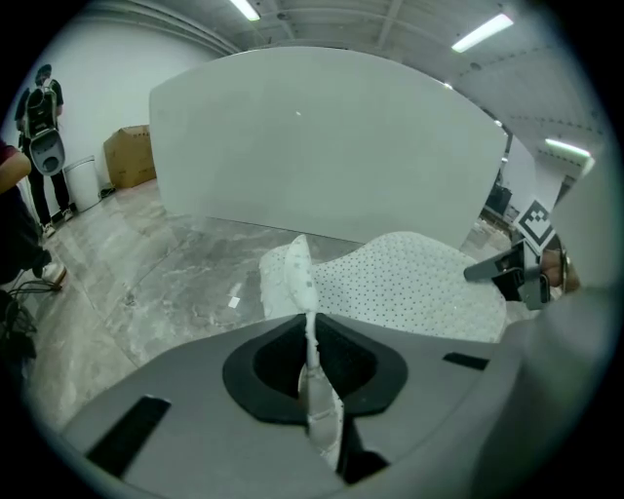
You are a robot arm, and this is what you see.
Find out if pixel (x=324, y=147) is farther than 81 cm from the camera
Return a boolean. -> False
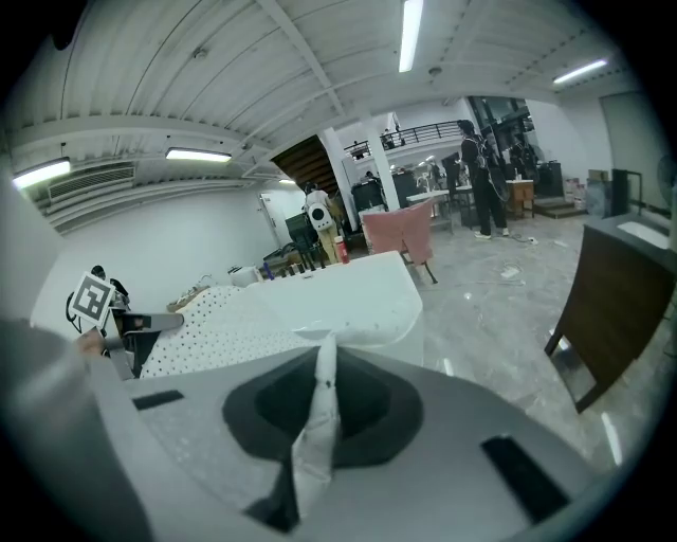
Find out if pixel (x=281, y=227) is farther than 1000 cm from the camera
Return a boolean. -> False
